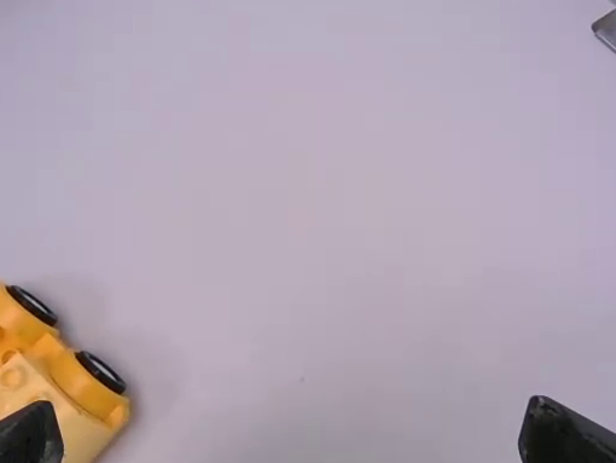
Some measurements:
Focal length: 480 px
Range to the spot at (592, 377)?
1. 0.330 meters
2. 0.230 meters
2.
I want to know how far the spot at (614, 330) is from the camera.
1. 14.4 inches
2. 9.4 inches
2.
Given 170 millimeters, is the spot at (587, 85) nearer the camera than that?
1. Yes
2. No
2.
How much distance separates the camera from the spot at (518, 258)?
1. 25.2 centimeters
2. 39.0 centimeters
1.
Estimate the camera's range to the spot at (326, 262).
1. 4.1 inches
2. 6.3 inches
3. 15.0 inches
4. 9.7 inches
4.
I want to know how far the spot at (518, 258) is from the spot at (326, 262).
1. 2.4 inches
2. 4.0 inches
2.
